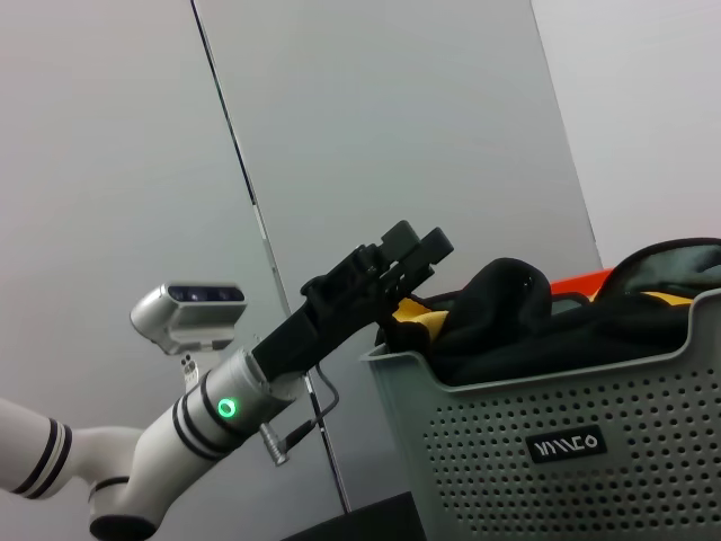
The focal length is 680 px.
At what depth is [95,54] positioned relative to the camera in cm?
70.2

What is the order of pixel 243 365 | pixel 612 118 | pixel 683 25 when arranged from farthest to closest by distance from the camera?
1. pixel 612 118
2. pixel 683 25
3. pixel 243 365

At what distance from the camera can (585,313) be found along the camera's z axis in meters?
0.509

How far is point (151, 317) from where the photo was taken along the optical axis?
48.3cm

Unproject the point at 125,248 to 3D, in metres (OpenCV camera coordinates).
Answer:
(-0.250, -0.025, 0.708)

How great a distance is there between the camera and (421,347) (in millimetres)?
555

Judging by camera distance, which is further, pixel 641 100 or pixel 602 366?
pixel 641 100

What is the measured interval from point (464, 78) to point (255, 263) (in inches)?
12.63

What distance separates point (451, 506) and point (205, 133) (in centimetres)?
44.5

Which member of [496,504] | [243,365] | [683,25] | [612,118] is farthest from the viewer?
[612,118]

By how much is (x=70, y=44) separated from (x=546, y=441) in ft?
1.942

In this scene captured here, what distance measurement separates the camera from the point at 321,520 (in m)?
0.728

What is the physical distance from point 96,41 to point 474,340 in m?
0.489

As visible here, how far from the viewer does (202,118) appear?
722 mm

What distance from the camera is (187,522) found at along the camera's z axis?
0.708 metres

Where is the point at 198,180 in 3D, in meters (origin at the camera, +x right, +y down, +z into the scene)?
(-0.178, -0.097, 0.722)

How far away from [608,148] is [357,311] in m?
0.448

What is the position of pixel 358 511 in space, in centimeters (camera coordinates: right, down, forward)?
(-0.9, 24.2, 69.7)

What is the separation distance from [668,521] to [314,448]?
36.2cm

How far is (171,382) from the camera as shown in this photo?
71.3 centimetres

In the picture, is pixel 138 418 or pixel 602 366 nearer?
pixel 602 366

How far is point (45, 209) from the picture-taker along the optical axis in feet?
2.286
